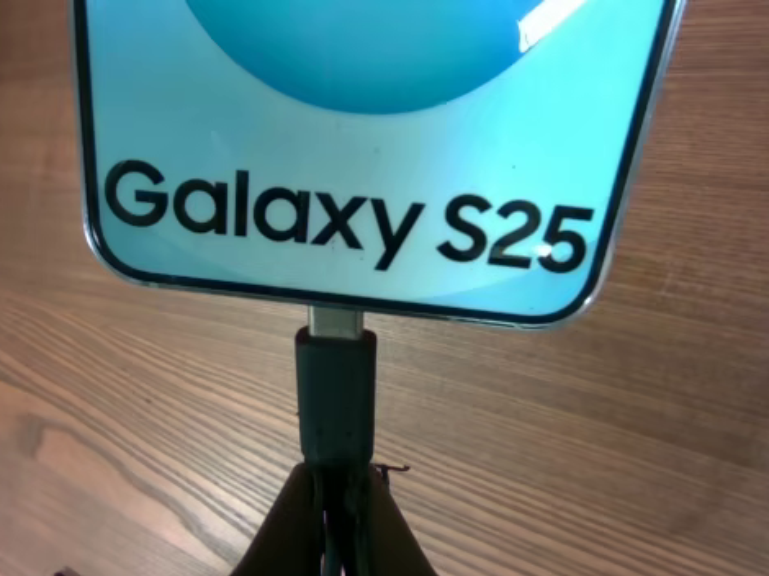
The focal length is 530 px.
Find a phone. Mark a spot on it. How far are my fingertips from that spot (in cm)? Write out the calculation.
Where the fingertips would meet: at (335, 488), depth ≈ 9.5 cm
Phone: at (362, 154), depth ≈ 6.6 cm
Ahead = object depth − fingertip depth = 6.6 − 9.5 = -2.9 cm
Right of the fingertips ≈ 0.3 cm
Down from the fingertips ≈ -5.2 cm
Total distance = √(ahead² + right² + down²) = √((-2.9)² + 0.3² + (-5.2)²) = 6.0 cm
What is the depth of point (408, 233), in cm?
6.9
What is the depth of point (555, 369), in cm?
30.0
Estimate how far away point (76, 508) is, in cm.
48.4
